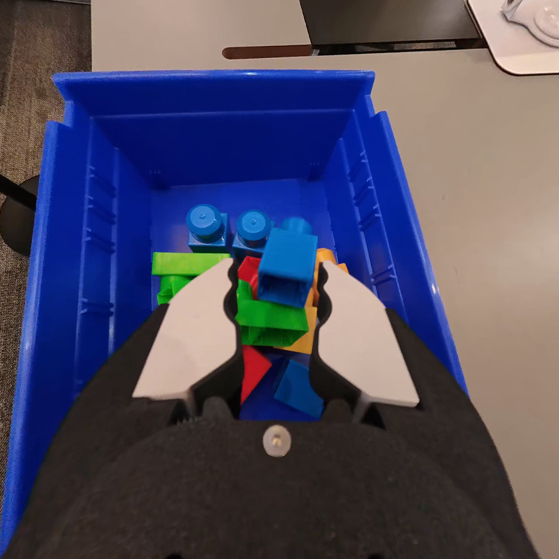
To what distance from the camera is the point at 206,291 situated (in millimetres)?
98

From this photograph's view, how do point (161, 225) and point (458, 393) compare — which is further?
point (161, 225)

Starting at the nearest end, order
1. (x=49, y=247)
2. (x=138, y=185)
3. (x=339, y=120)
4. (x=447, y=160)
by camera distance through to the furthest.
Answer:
(x=49, y=247) → (x=339, y=120) → (x=138, y=185) → (x=447, y=160)

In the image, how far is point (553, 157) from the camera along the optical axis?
299 mm

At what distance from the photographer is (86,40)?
3.962 feet

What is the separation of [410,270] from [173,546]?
0.516 feet

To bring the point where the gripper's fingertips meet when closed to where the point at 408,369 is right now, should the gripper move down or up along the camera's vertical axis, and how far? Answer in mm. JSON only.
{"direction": "down", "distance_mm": 36}

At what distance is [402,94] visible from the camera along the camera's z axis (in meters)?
0.30

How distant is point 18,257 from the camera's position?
37.19 inches

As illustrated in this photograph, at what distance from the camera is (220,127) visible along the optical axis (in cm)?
19.1

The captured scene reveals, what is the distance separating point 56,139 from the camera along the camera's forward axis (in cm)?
13.8

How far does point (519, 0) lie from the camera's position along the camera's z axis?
1.070ft

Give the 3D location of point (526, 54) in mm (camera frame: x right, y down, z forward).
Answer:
(351, -320, 334)

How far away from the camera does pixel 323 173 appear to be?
255mm

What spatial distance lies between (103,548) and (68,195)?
0.567 feet

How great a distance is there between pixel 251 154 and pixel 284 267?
148 mm

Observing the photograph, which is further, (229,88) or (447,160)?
(447,160)

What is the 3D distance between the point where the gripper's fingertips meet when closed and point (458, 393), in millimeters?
102

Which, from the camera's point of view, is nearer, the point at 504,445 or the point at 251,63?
the point at 504,445

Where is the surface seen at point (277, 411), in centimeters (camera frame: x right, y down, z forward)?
(-0.2, 11.5, 20.5)

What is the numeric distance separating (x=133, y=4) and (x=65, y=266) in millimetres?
390

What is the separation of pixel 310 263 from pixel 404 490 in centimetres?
10.0

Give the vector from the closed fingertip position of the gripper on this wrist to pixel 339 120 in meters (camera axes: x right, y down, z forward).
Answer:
(0.052, -0.125, 0.055)

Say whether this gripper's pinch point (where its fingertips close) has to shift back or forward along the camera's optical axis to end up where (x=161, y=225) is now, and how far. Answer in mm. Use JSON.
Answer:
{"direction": "forward", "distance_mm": 91}

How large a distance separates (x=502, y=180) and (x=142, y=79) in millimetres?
384

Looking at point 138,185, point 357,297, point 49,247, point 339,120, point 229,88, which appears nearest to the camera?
point 357,297

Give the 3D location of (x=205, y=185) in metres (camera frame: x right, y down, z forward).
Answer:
(-0.078, -0.100, 0.249)
